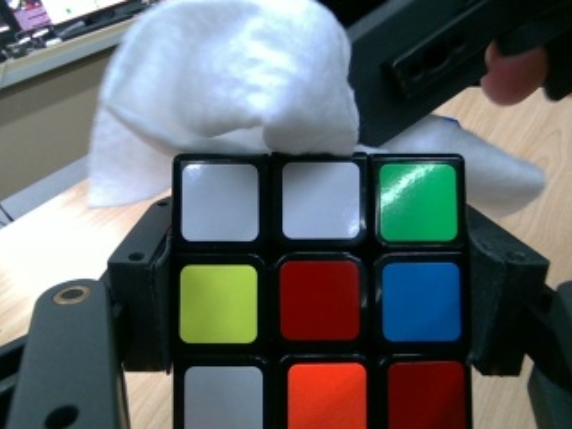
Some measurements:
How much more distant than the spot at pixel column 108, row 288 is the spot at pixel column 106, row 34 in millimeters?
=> 1416 mm
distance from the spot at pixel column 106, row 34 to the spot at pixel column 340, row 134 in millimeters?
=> 1727 mm
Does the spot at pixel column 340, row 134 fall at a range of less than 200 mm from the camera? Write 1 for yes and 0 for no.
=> 1
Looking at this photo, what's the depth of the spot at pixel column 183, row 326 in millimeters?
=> 79 mm
